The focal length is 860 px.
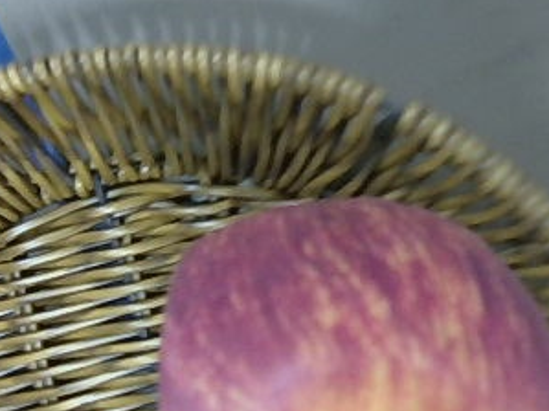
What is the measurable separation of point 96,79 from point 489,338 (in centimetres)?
11.0

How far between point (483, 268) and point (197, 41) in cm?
12.8

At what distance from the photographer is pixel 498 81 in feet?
0.73

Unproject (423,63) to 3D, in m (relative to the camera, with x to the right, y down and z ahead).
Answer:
(0.039, -0.037, 0.223)

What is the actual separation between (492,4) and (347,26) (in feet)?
0.12

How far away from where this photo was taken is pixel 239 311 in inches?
4.44

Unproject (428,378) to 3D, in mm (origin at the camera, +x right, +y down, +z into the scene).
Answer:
(19, 21, 105)

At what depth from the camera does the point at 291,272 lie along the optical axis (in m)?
0.11

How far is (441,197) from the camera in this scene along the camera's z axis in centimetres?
20.2

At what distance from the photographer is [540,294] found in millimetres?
207

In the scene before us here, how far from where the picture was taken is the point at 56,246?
0.776 ft

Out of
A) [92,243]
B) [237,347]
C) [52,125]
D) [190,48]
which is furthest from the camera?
[92,243]

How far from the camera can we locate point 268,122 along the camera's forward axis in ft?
0.66

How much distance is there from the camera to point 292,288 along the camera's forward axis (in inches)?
4.40

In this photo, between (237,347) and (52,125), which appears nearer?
(237,347)

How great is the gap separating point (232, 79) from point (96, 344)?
9.7 cm

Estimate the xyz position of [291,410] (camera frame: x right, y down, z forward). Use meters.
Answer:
(0.002, 0.025, 0.104)

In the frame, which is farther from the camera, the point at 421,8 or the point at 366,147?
the point at 421,8

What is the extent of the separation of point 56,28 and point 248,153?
0.210 ft

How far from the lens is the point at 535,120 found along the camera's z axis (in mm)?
225

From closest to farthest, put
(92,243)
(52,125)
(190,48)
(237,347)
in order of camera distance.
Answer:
(237,347)
(190,48)
(52,125)
(92,243)

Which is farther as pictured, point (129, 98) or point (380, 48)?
point (380, 48)

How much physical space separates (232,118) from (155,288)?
2.39 inches
